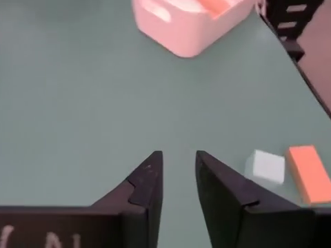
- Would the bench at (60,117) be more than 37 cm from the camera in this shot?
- no
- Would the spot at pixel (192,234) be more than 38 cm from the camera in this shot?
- no
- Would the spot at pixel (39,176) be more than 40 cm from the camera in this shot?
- no
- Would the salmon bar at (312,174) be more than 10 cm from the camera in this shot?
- yes
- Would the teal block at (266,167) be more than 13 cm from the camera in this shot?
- yes
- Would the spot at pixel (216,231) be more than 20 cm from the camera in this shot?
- no
